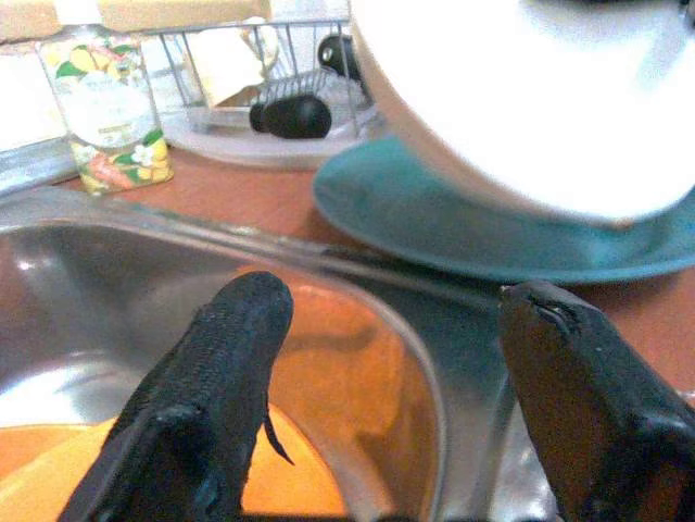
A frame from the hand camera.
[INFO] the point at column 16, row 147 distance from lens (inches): 15.9
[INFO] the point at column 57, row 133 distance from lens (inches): 17.1
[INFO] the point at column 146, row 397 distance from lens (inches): 2.4
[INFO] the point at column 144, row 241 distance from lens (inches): 12.1
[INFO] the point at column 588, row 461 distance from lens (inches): 2.6
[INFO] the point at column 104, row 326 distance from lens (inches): 14.1
